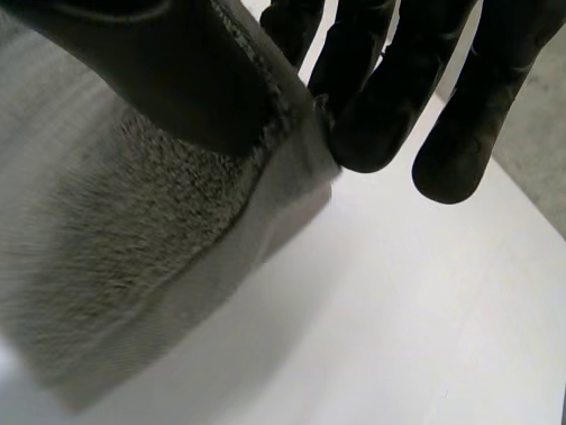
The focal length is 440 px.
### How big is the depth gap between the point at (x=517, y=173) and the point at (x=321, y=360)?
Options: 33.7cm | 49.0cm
33.7cm

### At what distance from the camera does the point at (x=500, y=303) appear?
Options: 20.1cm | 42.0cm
42.0cm

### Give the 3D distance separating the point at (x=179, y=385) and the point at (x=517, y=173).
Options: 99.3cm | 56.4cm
56.4cm

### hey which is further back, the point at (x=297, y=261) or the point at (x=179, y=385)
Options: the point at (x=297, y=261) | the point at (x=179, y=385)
the point at (x=297, y=261)

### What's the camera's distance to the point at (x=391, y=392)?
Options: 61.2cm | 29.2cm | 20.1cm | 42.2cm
29.2cm

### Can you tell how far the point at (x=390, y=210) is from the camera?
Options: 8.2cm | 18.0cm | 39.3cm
39.3cm

